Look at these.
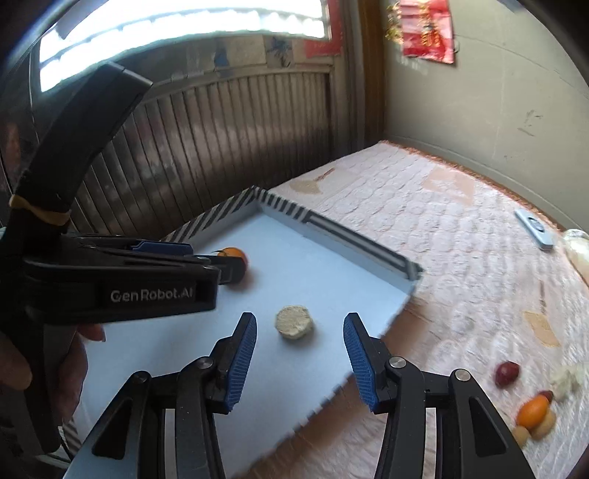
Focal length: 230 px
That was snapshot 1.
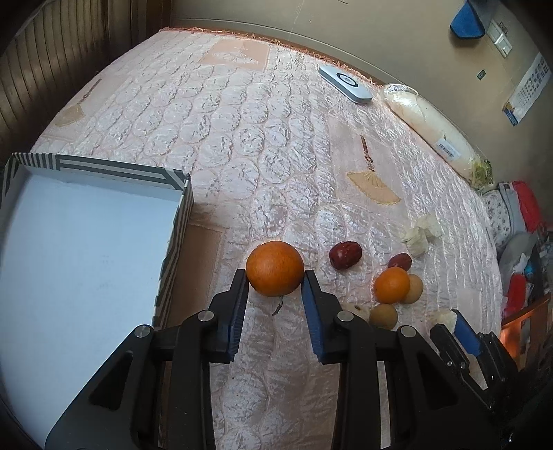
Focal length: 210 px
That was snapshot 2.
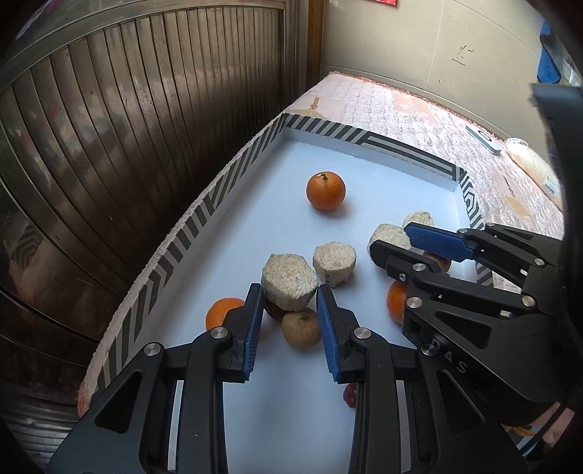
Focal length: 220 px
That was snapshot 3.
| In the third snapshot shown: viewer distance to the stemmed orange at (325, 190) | 16.9 cm |
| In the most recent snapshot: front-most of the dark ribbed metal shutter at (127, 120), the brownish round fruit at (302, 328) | the brownish round fruit |
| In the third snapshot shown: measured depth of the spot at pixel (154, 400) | 4.5 cm |
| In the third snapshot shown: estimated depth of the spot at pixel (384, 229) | 15.8 cm |
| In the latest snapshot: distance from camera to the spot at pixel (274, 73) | 46.2 cm |
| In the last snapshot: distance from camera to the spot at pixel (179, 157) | 29.6 cm |
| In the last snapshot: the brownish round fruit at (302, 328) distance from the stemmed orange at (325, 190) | 10.4 cm |
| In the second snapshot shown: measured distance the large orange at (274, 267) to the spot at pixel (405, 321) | 15.4 cm |
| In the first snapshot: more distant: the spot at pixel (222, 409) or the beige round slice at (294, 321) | the beige round slice at (294, 321) |
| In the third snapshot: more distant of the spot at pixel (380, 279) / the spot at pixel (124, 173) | the spot at pixel (124, 173) |
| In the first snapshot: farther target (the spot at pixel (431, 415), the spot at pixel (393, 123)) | the spot at pixel (393, 123) |
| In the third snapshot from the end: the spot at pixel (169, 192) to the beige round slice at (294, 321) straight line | 32.0 cm |
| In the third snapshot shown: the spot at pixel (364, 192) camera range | 20.7 cm |
